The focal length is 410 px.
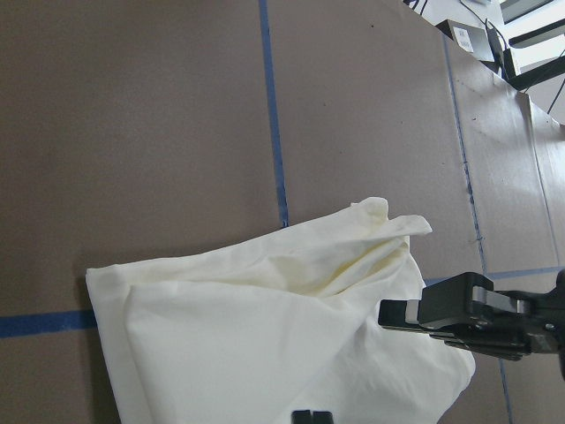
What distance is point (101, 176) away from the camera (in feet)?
0.805

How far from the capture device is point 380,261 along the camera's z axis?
39.6cm

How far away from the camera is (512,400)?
1.896ft

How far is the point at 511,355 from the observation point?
275mm

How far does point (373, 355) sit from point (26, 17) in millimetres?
353

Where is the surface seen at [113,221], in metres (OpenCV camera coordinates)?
(-0.101, 0.004, 0.245)

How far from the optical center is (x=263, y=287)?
29.8 cm

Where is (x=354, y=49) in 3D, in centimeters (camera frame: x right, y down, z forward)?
(8.3, -19.1, 47.6)

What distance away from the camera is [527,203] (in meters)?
0.808

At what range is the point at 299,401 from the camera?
0.305 metres

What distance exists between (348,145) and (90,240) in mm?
278

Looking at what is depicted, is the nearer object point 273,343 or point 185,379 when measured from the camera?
point 185,379

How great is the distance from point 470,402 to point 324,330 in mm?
295

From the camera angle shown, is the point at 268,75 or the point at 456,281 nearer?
the point at 456,281

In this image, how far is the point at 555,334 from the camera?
9.70 inches

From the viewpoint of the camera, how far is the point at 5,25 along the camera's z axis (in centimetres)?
22.5

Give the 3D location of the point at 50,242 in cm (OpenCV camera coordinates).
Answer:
(-12.4, 1.5, 21.9)

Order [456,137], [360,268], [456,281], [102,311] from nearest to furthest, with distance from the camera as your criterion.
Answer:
[102,311], [456,281], [360,268], [456,137]

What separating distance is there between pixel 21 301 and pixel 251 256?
147 millimetres

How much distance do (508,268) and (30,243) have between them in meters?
0.678

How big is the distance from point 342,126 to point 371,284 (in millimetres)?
166

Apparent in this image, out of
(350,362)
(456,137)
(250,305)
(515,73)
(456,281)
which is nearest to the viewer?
(456,281)
